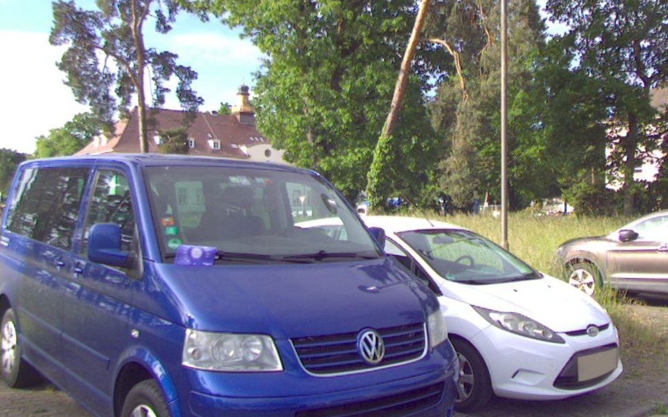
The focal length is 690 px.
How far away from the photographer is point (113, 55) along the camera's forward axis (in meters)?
47.0

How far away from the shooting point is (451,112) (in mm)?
34351

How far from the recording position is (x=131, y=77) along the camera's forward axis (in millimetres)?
47304

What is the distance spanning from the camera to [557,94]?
4522 cm

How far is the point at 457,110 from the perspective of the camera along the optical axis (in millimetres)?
33401

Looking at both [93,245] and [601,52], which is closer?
[93,245]

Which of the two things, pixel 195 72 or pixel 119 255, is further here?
pixel 195 72

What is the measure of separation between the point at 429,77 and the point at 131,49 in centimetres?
2324

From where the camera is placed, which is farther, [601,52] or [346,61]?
[601,52]

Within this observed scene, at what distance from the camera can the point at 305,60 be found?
3572 centimetres

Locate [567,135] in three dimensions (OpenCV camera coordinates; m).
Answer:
(13.95, -4.23, 40.82)

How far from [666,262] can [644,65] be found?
3463 cm

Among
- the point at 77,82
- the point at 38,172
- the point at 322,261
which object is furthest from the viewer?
the point at 77,82

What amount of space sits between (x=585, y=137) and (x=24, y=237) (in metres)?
39.9

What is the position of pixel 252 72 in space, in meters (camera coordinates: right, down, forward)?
(-4.50, -7.28, 38.52)

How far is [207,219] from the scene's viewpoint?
5.46m

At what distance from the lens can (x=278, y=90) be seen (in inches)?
1497

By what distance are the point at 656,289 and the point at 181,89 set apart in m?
42.3

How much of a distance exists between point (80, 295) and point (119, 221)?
0.90m

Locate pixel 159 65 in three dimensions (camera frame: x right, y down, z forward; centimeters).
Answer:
(-1233, -976, 4948)

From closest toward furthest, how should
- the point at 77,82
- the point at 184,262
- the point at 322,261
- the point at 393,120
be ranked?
the point at 184,262, the point at 322,261, the point at 393,120, the point at 77,82

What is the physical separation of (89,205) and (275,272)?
65.6 inches

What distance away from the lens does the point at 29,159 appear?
640 centimetres
